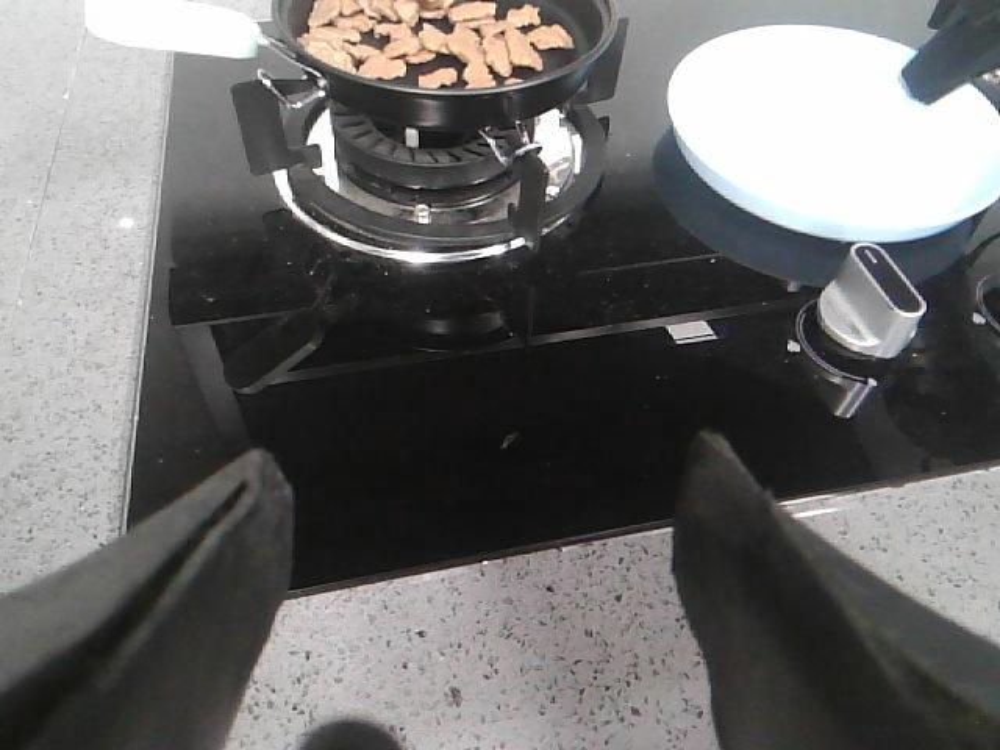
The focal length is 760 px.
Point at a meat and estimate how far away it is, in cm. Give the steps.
Pixel: (547, 38)
Endpoints: (527, 37), (571, 37)
Apparent size = 571 − 527 = 44 px
Actual size ≈ 2.3 cm
Depth = focal length × actual size ÷ apparent size = 760 × 2.3 ÷ 44 = 39.7 cm
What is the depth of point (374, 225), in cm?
37.3
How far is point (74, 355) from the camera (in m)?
0.338
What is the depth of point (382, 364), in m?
0.336
